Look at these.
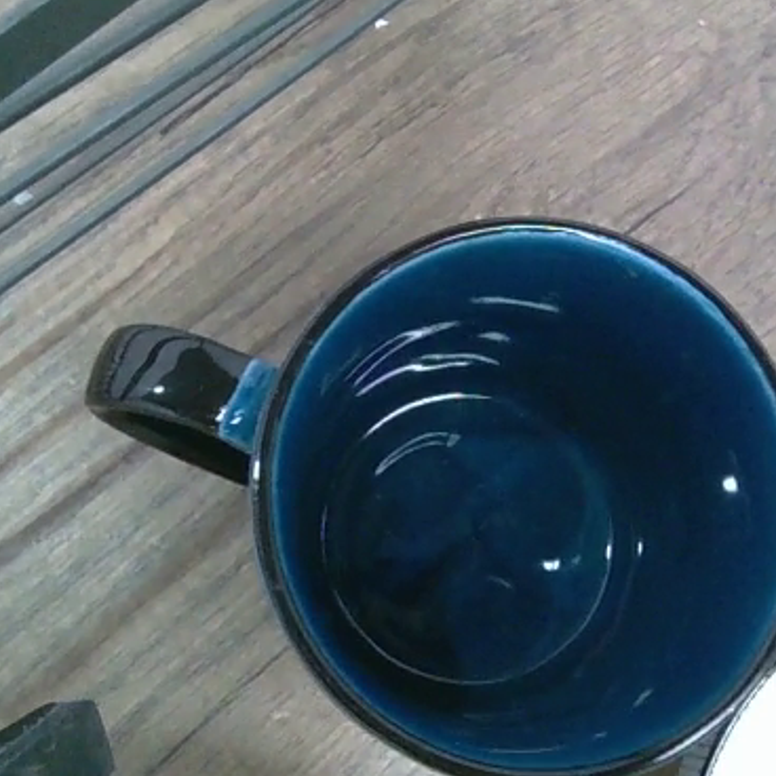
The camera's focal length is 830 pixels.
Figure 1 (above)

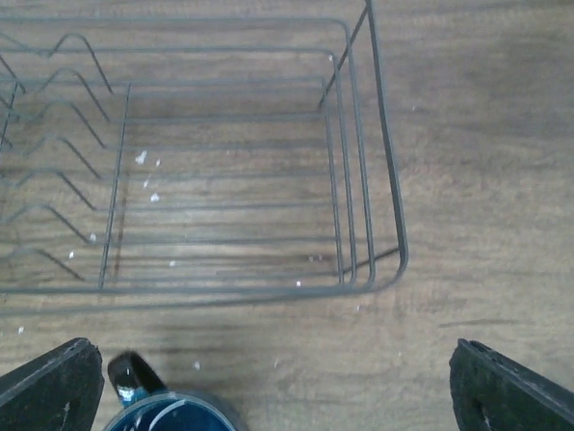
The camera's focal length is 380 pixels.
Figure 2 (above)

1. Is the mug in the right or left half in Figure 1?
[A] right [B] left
A
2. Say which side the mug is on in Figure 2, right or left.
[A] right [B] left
B
